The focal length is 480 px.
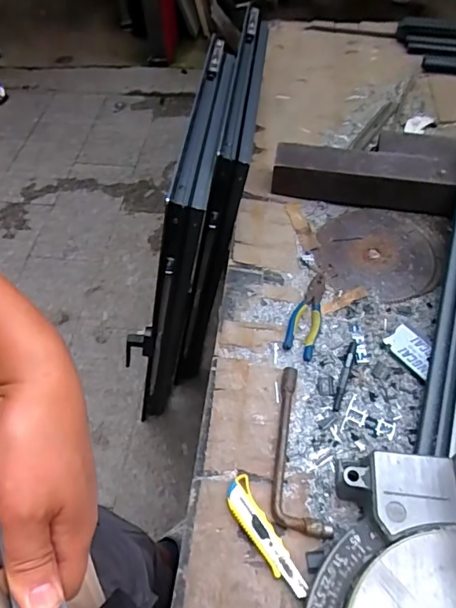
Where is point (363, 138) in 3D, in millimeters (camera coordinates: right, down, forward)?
(330, -402, 1177)

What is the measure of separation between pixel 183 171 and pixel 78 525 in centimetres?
62.0

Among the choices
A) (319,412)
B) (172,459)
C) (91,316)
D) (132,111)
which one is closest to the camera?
(319,412)

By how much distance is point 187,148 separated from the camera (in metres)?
0.820

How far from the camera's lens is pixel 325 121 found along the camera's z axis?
1217 mm

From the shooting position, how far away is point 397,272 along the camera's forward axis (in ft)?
3.166

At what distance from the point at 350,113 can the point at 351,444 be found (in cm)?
88.9

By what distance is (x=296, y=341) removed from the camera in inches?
33.70

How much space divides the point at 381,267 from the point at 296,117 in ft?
1.599

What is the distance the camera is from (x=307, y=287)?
3.044 feet

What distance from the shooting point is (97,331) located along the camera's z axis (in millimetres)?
1662

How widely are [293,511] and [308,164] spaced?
27.25 inches

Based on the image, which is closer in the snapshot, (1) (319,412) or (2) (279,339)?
(1) (319,412)

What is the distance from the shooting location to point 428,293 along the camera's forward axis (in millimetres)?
939

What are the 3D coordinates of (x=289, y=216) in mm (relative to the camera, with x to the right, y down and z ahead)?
(132, -188, 1039)

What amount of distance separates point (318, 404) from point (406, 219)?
507 millimetres

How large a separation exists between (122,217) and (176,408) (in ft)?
2.825

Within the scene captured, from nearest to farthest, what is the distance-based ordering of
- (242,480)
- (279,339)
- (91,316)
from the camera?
(242,480) < (279,339) < (91,316)

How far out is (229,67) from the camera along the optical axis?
1013mm

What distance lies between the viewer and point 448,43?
1417 millimetres

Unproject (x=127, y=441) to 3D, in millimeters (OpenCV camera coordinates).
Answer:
(-301, 412, 1455)

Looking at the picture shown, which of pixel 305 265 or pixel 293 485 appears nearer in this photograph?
pixel 293 485

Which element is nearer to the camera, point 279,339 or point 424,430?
point 424,430
